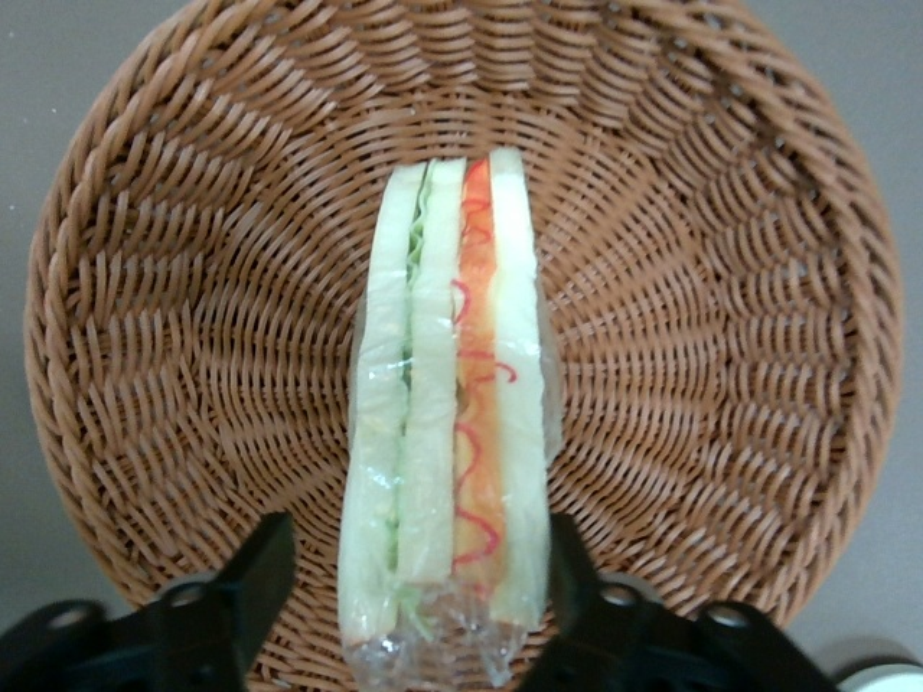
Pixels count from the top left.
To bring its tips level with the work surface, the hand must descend 89 millimetres.
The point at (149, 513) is 42 millimetres above the work surface.
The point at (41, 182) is 0 millimetres above the work surface.
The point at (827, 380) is 50 millimetres above the work surface.
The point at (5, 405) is 0 millimetres above the work surface.
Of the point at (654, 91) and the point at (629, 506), the point at (654, 91) is higher.
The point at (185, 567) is 41 millimetres above the work surface.
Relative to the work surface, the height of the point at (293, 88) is 28 millimetres.
